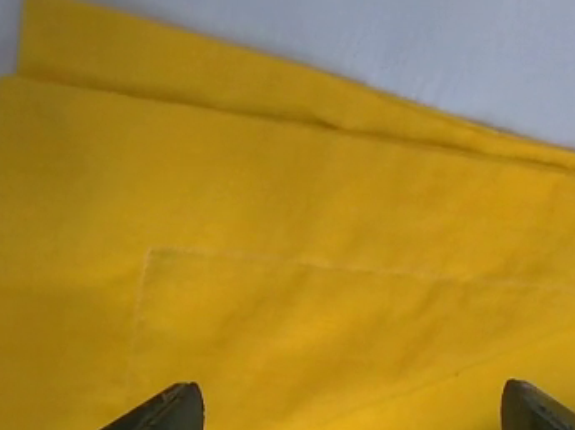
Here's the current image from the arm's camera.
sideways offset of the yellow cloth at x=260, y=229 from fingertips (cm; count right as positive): -2.8
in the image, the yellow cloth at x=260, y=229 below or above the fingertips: above
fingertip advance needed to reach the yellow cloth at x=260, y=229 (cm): 7.1
